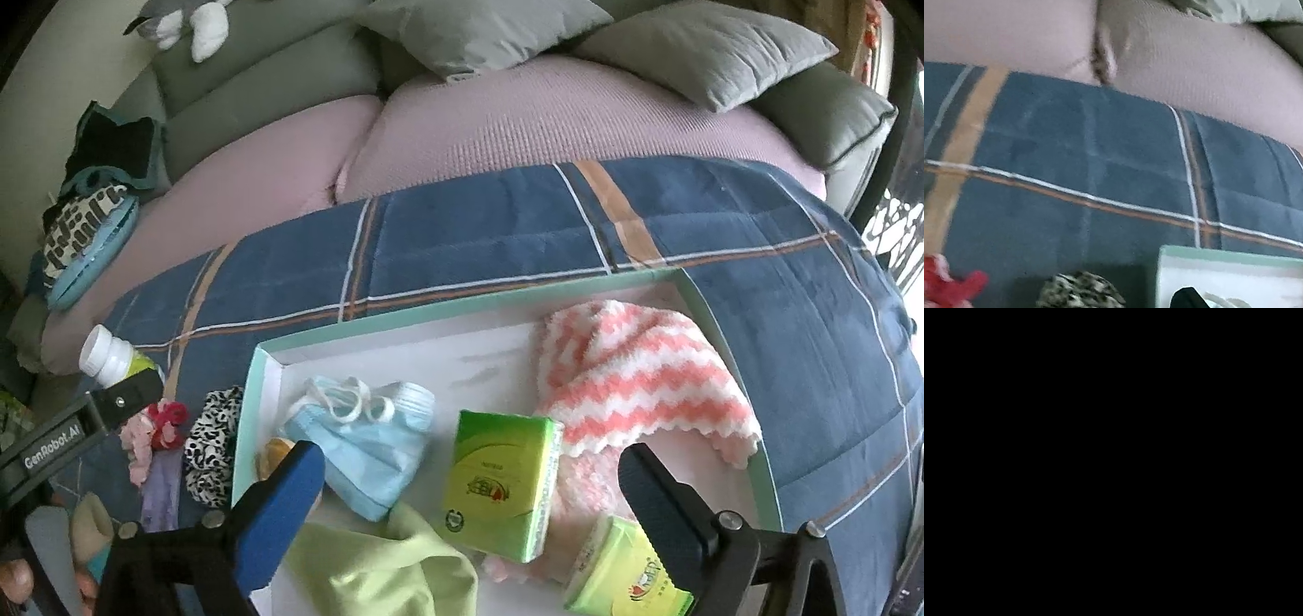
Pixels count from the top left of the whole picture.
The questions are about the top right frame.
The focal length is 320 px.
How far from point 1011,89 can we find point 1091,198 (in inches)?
5.74

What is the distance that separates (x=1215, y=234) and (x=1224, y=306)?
7.5 centimetres

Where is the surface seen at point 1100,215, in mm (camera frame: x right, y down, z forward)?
(-9, 46, 235)

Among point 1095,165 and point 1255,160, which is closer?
point 1095,165

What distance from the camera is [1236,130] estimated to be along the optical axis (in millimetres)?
379

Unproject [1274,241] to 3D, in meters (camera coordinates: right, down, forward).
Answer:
(0.163, 0.076, 0.273)

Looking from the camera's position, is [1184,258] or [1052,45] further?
[1052,45]

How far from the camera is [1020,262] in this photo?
193mm

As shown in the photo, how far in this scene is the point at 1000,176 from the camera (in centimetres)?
22.9

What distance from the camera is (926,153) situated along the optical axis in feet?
0.742

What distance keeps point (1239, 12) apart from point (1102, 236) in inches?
25.39

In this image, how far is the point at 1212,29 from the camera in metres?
0.584

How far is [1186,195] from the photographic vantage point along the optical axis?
0.275 meters

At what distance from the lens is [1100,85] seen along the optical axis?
42.6cm

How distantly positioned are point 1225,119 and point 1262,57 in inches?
10.74

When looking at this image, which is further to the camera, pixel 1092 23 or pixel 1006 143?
pixel 1092 23

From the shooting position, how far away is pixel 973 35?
38.6cm

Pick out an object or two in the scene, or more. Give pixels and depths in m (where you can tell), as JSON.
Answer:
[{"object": "tray", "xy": [1163, 259]}, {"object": "blanket", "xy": [1066, 156], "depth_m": 0.262}]
